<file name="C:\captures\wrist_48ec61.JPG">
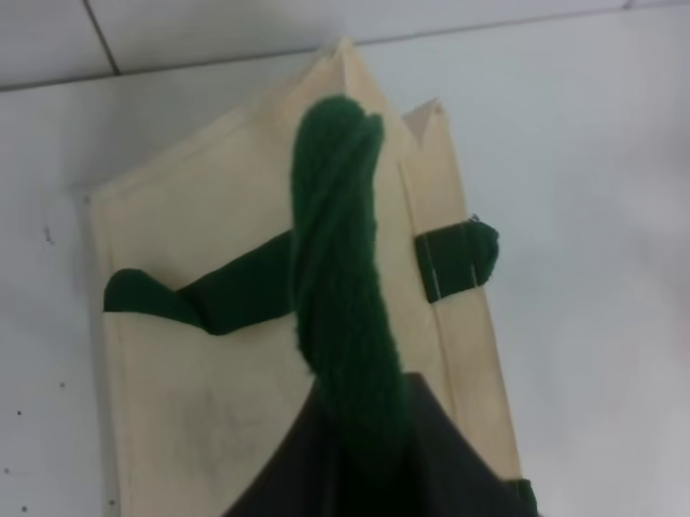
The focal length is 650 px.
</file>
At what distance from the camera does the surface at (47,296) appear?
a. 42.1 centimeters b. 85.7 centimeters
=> a. 42.1 centimeters
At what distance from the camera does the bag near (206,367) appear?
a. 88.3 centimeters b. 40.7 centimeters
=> b. 40.7 centimeters
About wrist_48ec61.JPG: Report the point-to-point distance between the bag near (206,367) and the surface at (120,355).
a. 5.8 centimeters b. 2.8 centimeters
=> a. 5.8 centimeters
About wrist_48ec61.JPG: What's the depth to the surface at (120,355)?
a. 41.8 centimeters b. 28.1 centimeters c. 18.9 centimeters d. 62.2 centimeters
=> a. 41.8 centimeters
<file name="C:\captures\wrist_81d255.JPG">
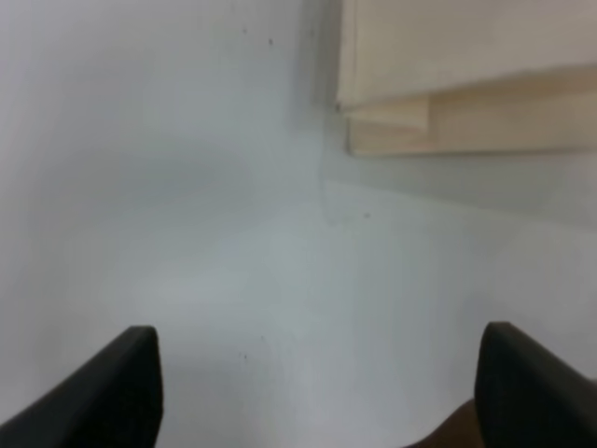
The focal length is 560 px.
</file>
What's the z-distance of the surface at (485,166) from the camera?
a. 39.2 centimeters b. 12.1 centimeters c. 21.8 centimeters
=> a. 39.2 centimeters
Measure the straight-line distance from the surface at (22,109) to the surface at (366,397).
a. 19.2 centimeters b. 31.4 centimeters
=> b. 31.4 centimeters
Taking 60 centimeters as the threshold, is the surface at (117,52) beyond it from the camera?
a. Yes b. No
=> b. No
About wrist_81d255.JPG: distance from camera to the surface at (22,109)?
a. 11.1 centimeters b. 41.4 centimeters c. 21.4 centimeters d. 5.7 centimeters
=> b. 41.4 centimeters
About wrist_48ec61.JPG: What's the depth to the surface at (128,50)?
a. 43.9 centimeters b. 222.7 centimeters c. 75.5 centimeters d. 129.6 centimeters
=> a. 43.9 centimeters
